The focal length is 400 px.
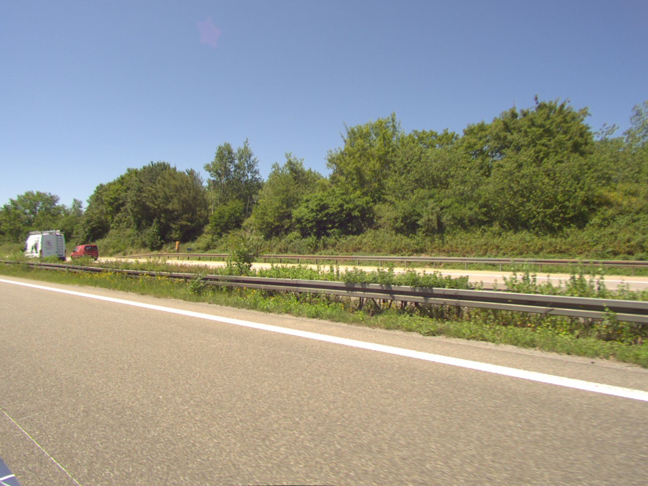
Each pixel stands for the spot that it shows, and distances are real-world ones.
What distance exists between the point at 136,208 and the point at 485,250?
156 ft

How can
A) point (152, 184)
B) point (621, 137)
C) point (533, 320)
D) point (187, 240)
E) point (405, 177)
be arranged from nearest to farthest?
point (533, 320), point (621, 137), point (405, 177), point (187, 240), point (152, 184)

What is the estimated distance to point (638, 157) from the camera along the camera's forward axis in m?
28.8

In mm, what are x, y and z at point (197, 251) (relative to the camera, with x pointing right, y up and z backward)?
(-15810, -1063, -49534)

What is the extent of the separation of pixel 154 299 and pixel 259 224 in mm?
31547

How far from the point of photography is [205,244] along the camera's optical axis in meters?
48.1

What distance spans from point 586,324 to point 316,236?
33.6m

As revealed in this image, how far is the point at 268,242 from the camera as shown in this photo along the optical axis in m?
42.8

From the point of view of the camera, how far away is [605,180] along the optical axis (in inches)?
1115

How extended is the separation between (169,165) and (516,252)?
164 feet

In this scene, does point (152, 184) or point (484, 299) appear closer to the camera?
point (484, 299)

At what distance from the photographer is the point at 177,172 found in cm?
5621

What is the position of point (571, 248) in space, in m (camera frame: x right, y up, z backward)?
(15.19, -0.32, -26.18)

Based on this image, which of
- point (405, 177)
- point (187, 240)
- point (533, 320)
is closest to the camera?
point (533, 320)

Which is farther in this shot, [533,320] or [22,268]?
[22,268]

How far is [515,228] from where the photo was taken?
29586 mm

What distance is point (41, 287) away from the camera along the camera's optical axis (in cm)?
1493

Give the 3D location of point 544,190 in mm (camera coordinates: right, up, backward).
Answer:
(14398, 3357, -27700)

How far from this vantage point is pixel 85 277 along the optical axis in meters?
16.5

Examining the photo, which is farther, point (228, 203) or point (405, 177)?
point (228, 203)

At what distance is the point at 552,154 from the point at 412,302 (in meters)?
27.2

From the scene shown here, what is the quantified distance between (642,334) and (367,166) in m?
35.2

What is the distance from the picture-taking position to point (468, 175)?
32469 mm
